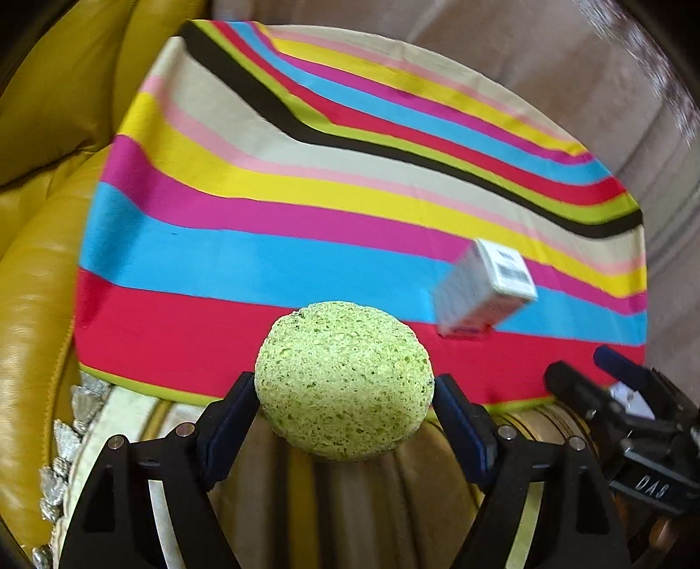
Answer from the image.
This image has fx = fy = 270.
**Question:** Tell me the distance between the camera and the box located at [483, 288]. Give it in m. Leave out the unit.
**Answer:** 0.139

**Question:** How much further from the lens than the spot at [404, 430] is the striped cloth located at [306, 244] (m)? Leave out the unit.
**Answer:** 0.109

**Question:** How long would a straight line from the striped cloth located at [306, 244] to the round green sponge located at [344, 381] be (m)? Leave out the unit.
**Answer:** 0.132

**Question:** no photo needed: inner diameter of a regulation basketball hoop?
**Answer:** 18 inches, about 46 cm

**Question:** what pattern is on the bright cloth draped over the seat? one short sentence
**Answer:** It has wide stripes in many colours.

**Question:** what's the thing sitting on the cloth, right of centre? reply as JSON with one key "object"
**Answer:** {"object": "small white box"}

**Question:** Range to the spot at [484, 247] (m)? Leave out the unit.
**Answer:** 0.145

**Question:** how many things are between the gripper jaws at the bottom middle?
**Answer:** just one

